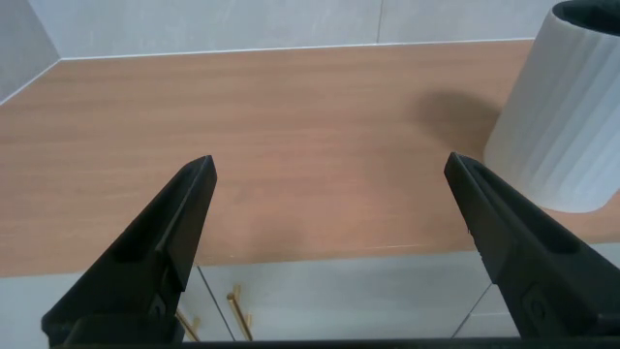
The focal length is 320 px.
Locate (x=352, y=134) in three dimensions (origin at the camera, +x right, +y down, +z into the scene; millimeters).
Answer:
(70, -72, 509)

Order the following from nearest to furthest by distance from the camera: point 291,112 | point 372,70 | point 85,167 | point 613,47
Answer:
1. point 613,47
2. point 85,167
3. point 291,112
4. point 372,70

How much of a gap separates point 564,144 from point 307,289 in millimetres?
337

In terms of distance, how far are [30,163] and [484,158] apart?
667mm

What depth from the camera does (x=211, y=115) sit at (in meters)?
0.552

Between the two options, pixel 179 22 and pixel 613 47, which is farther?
pixel 179 22

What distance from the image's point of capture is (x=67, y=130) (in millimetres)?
527

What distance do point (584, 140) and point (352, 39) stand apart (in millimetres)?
570

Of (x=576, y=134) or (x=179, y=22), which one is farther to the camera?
(x=179, y=22)

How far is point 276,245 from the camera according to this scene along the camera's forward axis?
0.356 metres

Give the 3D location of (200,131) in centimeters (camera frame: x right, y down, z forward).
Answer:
(-17.8, -7.8, 51.7)

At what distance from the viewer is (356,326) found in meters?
0.541

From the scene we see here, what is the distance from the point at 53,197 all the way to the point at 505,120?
0.600 m

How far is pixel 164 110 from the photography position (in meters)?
0.570

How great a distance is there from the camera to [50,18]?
69.1 centimetres

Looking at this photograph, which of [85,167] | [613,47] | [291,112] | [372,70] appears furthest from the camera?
[372,70]

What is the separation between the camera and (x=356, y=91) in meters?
0.611

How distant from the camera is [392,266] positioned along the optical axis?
0.374m

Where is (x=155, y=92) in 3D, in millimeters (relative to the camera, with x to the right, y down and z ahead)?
(-300, -170, 616)

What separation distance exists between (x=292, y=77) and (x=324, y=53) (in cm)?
14.1

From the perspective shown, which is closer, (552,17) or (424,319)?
(552,17)

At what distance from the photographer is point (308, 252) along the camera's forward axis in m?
0.350

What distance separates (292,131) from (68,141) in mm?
361
